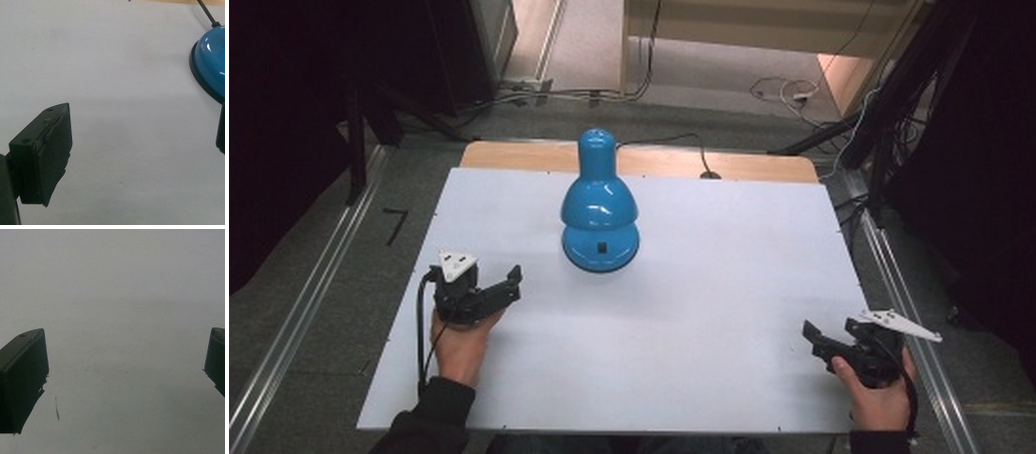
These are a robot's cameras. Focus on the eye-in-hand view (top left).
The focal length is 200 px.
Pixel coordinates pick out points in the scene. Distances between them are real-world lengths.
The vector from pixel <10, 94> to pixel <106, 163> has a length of 10.3 cm.
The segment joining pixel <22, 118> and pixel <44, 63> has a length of 6.9 cm.
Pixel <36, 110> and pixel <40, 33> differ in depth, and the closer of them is pixel <36, 110>.
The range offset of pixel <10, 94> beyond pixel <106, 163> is 3.2 cm.
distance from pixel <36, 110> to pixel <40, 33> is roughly 11.3 cm
